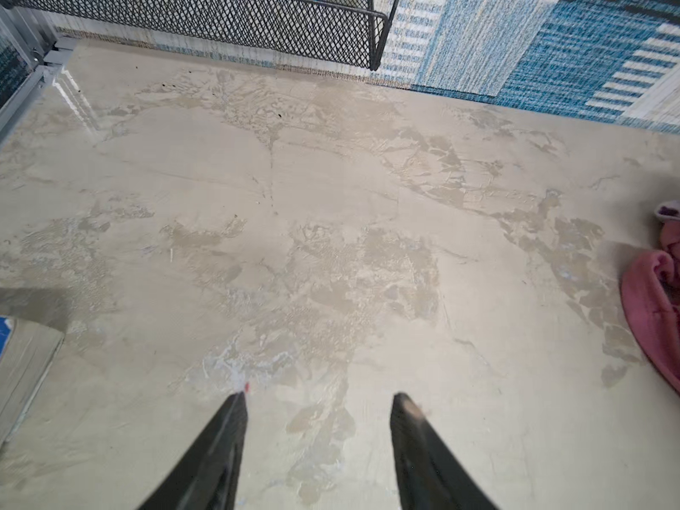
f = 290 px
depth from camera for point (x=587, y=124) 43.6 centimeters
distance camera point (x=505, y=473) 21.9 centimeters
Range to point (x=4, y=299)? 19.5 centimeters
the depth at point (x=215, y=297)? 22.8 centimeters
How far is point (x=387, y=437) from me, looking through this camera? 21.2 centimeters
